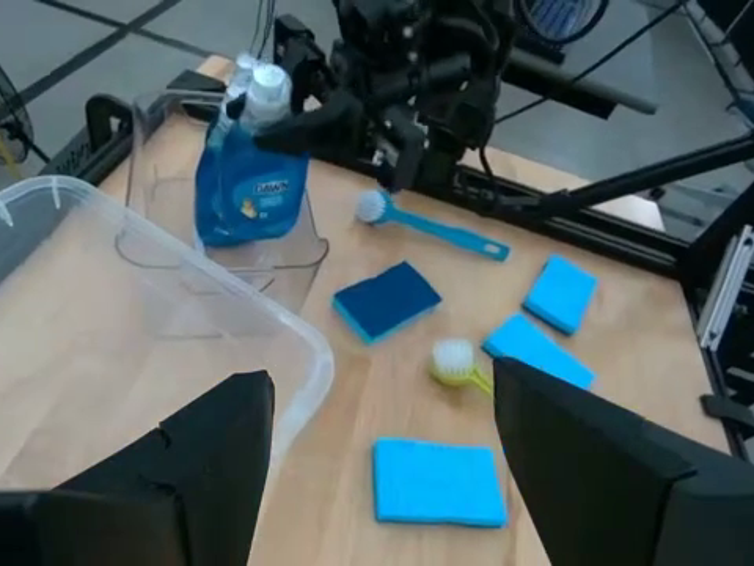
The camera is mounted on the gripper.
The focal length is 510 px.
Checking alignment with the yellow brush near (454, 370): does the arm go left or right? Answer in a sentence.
In the photo, the yellow brush near (454, 370) is found to the right of the gripper.

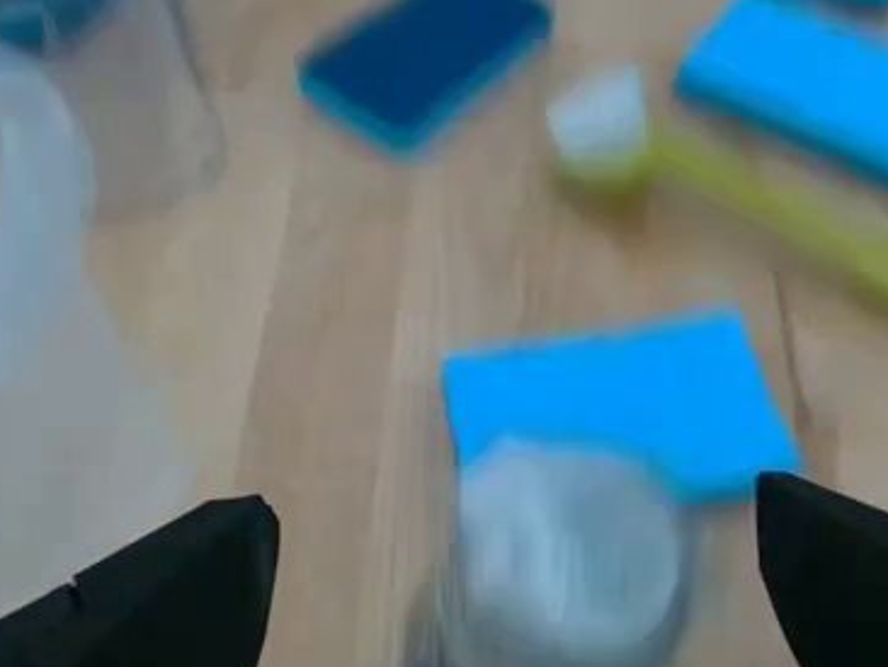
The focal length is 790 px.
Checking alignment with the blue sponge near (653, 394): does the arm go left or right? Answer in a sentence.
In the photo, the blue sponge near (653, 394) is found to the right of the gripper.

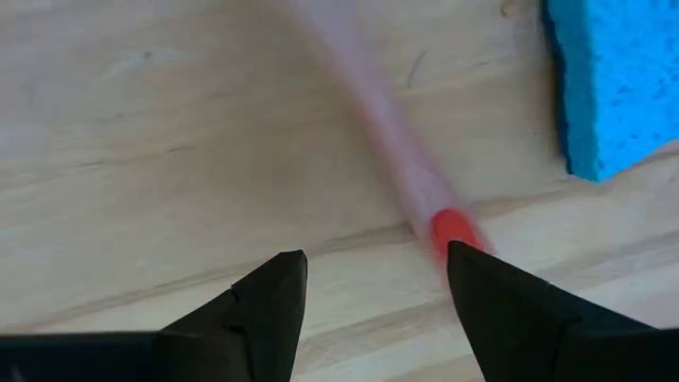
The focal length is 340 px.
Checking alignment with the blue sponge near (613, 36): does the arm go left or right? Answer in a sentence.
In the photo, the blue sponge near (613, 36) is found to the right of the gripper.

